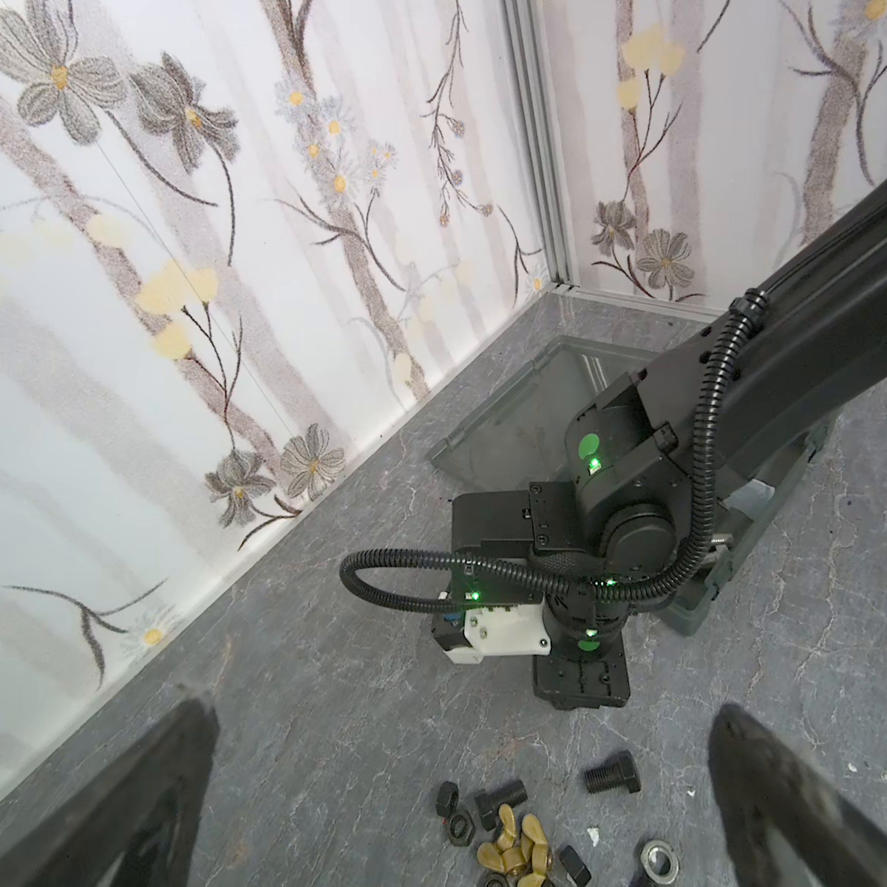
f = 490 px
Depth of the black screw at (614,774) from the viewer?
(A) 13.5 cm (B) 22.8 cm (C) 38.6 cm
C

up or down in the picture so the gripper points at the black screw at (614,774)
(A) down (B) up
A

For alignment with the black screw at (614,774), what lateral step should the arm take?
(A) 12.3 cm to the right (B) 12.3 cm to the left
A

